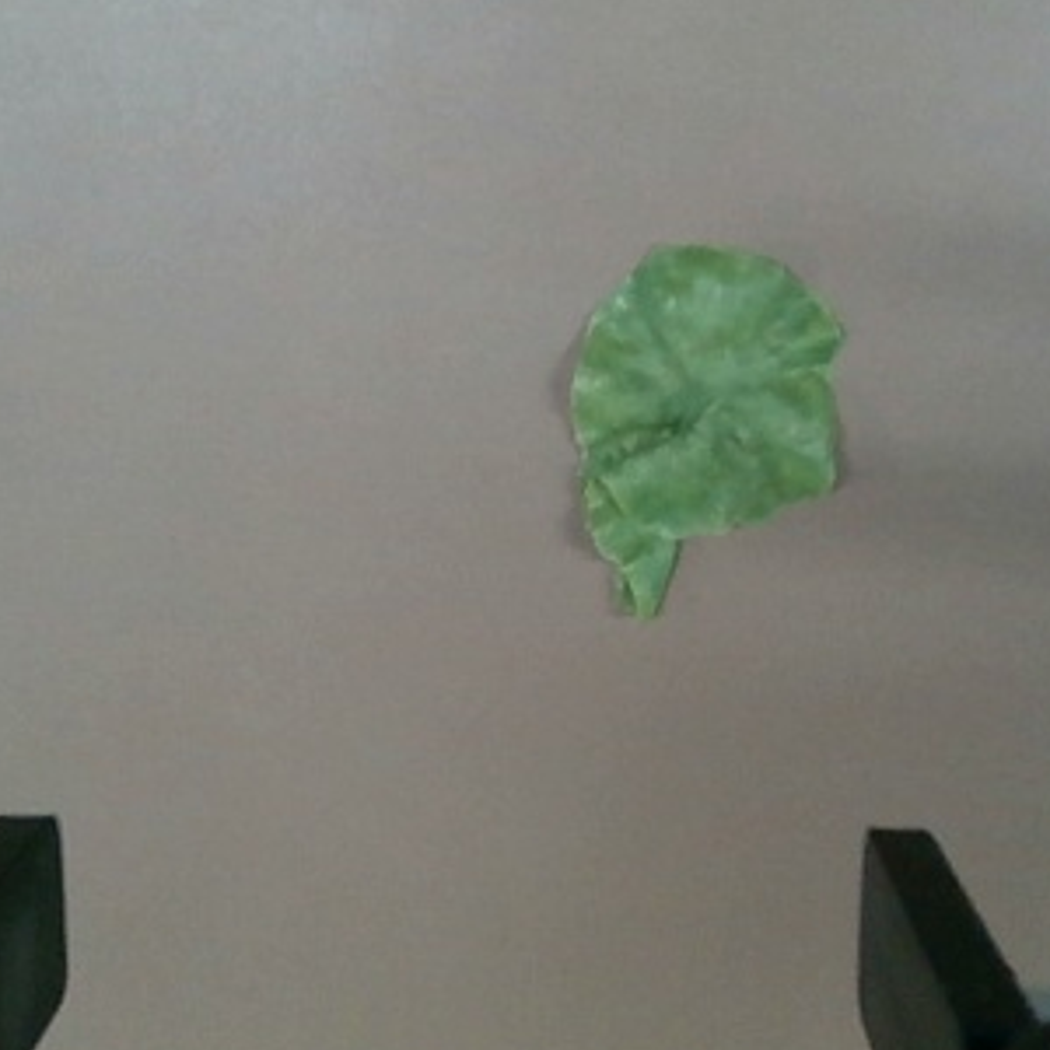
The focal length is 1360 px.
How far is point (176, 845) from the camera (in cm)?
56.5
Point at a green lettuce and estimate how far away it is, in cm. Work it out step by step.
Pixel: (705, 365)
Endpoints: (575, 430), (834, 430)
Apparent size = 834 − 575 = 259 px
True size ≈ 9.8 cm
Depth = focal length × true size ÷ apparent size = 1360 × 9.8 ÷ 259 = 51.5 cm
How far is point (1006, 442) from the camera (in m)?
0.526
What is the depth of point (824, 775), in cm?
55.1
